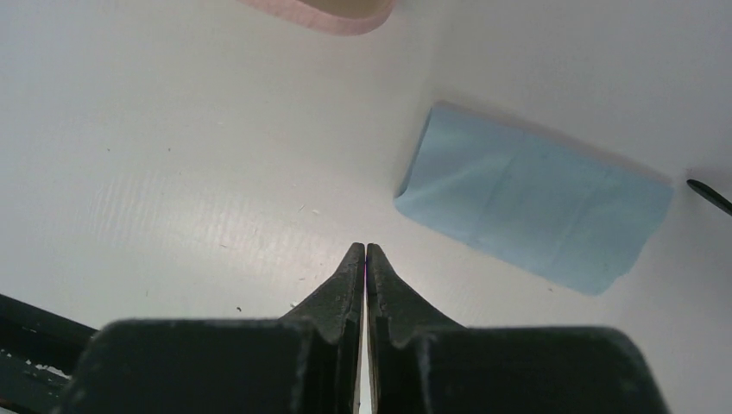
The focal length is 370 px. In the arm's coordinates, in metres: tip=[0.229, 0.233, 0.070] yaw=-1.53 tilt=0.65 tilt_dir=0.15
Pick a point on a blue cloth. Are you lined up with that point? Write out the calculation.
Blue cloth: at (558, 211)
Going straight down, the gripper lands at: (374, 210)
Error right in the image ≈ 0.101 m
Error up in the image ≈ 0.001 m
Image right, in the arm's axes = (cos(yaw), sin(yaw)) = (cos(-1.53), sin(-1.53)) = (0.041, -0.999)
Image up, in the arm's axes = (-sin(yaw), cos(yaw)) = (0.999, 0.041)
Move = error right * image right + error up * image up = 0.101 * (0.041, -0.999) + 0.001 * (0.999, 0.041) = (0.005, -0.101) m
New position = tip + move = (0.229, 0.233) + (0.005, -0.101) = (0.234, 0.132) m
Distance to move = sqrt(0.005^2 + (-0.101)^2) = 0.101 m
Lined up (within 0.02 m)? 0.101 >= 0.02, so no
